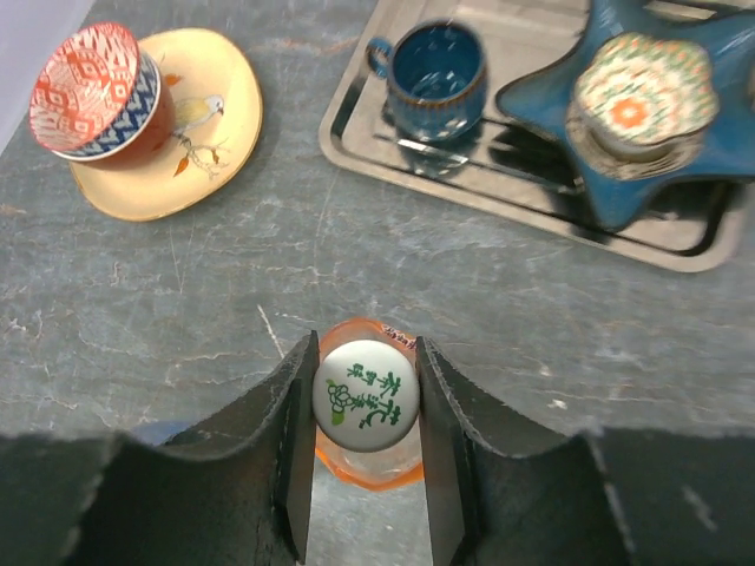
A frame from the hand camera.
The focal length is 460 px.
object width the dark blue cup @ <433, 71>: 8 cm
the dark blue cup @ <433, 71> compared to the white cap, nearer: the white cap
